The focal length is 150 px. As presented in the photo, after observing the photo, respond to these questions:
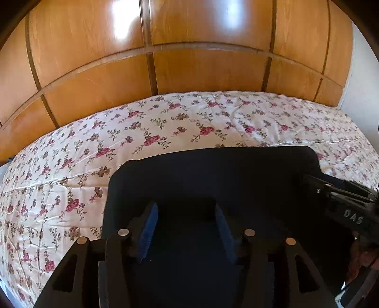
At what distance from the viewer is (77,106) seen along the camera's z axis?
343 millimetres

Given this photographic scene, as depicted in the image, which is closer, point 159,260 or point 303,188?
point 159,260

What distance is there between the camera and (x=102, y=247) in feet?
0.214

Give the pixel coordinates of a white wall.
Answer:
(364,83)

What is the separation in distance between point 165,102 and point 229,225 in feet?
1.091

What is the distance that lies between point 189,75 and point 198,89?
0.188 feet

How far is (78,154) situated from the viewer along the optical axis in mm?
247

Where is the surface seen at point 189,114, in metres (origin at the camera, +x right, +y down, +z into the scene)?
(0.006, -0.109, 0.301)

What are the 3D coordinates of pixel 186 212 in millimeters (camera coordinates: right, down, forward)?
(0, 43, 128)

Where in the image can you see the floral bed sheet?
(165, 123)

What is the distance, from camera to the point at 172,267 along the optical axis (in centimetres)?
10.3

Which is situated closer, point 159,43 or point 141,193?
point 141,193

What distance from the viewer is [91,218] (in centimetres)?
16.6

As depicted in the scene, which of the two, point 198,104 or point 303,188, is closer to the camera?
point 303,188

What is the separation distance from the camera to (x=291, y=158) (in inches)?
6.12

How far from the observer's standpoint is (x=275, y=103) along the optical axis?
0.350 meters

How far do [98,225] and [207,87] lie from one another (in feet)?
1.450

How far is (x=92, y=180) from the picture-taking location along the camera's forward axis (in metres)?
0.205

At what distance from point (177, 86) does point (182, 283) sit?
440 millimetres

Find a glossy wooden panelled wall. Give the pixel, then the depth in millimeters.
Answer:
(189, 47), 299 millimeters

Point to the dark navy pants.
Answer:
(213, 180)
